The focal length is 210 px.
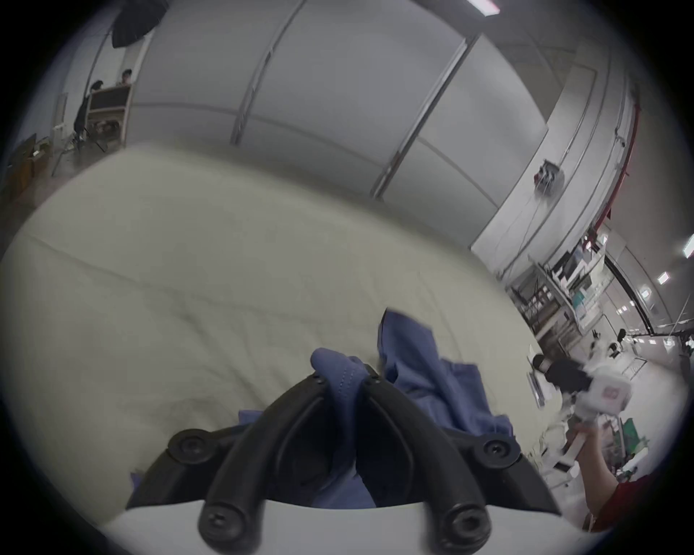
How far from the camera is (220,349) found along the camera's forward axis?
7.66 inches

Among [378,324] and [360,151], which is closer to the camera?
[378,324]

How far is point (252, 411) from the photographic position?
0.521ft

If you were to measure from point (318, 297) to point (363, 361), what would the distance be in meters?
0.122

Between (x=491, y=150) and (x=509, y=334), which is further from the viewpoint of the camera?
(x=491, y=150)

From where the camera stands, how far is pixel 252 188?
472mm

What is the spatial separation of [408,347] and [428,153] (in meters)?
1.409

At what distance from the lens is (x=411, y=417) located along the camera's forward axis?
62 millimetres

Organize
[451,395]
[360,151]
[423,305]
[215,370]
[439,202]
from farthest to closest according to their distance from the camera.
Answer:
[439,202] > [360,151] > [423,305] > [451,395] > [215,370]

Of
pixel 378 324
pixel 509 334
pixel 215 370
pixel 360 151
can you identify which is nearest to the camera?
pixel 215 370

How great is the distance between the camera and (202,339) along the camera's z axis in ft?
0.623

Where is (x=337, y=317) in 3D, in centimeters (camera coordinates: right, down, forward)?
(-1.5, 6.1, 31.3)

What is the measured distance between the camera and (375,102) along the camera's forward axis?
3.069ft

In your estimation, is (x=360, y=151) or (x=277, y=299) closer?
(x=277, y=299)

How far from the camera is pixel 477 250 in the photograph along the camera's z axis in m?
2.132

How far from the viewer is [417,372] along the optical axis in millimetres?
268

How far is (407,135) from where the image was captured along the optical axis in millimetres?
1105

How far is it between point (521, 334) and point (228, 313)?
108.7cm

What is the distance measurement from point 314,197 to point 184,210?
0.393 m

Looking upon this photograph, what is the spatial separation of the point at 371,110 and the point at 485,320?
126.8 cm

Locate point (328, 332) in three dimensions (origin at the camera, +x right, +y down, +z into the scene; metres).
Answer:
(-0.026, 0.077, 0.285)

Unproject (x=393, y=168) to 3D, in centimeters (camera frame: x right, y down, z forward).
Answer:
(31.1, -74.8, 124.6)

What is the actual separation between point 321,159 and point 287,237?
3.347 ft
